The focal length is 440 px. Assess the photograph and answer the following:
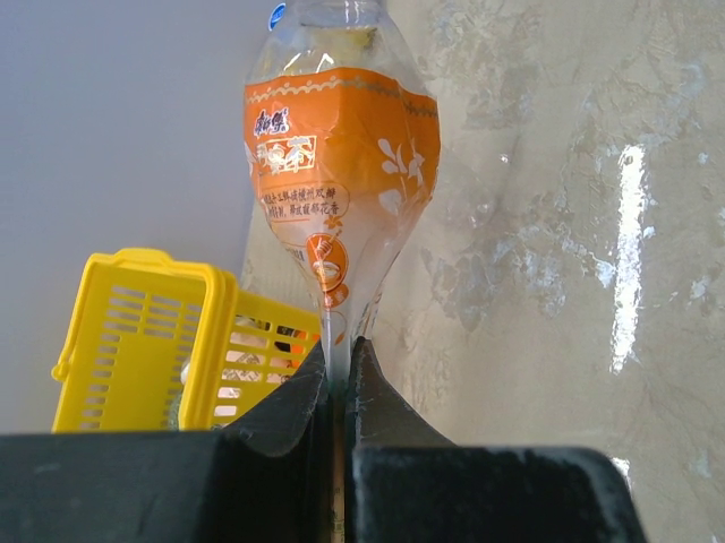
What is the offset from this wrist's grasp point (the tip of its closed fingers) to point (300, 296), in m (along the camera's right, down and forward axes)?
(-0.092, 0.007, 0.493)

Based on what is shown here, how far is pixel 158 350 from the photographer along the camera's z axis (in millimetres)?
604

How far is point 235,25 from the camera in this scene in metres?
0.756

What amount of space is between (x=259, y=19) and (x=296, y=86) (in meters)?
0.836

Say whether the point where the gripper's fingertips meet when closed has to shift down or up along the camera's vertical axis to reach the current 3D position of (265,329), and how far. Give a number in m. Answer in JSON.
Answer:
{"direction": "down", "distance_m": 0.026}

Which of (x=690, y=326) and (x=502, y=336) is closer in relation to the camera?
(x=690, y=326)

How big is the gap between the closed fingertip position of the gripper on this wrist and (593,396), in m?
0.312

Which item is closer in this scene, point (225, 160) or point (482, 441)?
point (482, 441)

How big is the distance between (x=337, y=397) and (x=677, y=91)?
1.429ft

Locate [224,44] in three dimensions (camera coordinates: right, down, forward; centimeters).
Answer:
(-24.5, -39.1, 74.1)

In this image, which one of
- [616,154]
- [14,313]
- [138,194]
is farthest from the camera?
[138,194]

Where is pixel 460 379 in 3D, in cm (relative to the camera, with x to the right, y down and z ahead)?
(9.4, 10.8, 45.7)

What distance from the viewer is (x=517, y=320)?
0.430m

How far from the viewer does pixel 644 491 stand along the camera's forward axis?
0.339 meters

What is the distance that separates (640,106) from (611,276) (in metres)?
0.158

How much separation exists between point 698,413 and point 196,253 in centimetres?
65.9

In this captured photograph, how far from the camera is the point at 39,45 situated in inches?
21.59

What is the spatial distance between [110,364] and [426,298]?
41.2 centimetres

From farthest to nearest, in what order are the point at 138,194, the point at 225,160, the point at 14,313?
the point at 225,160 → the point at 138,194 → the point at 14,313

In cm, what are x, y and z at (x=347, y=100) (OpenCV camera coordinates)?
(-0.5, -3.6, 9.0)

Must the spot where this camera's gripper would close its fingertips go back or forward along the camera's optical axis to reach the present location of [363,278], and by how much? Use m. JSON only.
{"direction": "back", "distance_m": 0.048}

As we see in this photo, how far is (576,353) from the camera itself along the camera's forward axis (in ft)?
1.279

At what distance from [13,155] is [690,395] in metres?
0.743

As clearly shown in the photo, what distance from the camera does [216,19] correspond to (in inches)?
28.75

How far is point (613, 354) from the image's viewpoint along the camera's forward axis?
371 millimetres

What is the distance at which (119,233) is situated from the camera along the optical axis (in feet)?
2.032
